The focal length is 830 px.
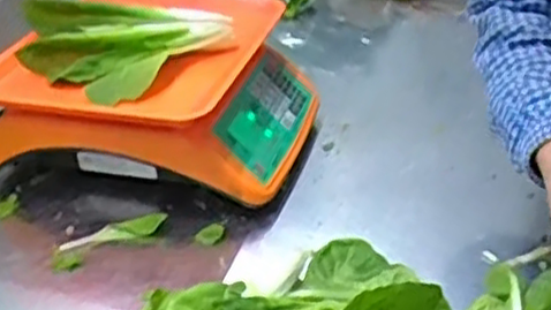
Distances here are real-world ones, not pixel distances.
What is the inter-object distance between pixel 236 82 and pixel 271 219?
13.3 cm

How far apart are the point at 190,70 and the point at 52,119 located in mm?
131

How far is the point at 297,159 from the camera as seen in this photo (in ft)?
2.803

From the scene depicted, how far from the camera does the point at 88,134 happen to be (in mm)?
779

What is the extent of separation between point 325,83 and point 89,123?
0.954 metres

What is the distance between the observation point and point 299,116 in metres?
0.881

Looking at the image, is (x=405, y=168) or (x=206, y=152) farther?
(x=405, y=168)

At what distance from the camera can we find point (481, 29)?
30.36 inches

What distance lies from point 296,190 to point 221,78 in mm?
140

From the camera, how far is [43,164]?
84.1cm

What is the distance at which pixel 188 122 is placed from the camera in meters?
0.734

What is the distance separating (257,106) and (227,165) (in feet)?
0.313

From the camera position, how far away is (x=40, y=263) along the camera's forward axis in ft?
2.416

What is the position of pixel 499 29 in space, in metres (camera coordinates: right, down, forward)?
(0.199, -0.112, 0.719)

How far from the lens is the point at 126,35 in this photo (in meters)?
0.796

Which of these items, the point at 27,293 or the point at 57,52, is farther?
the point at 57,52

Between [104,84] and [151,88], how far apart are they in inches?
1.58

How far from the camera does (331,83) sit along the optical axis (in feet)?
5.481

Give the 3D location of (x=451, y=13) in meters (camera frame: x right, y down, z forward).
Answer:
(0.289, -0.234, 1.337)

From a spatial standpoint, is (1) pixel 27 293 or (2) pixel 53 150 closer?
(1) pixel 27 293

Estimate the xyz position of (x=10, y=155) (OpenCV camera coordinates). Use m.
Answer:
(-0.249, 0.000, 0.829)
